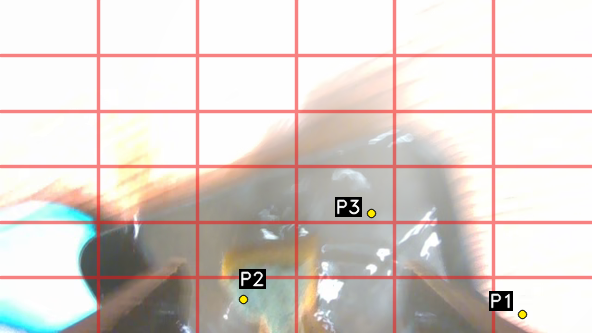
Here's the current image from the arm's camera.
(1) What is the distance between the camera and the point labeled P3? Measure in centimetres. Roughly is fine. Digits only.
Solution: 17
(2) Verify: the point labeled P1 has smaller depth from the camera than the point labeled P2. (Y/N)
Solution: N.
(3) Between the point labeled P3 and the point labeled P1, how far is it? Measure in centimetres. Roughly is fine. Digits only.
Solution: 12
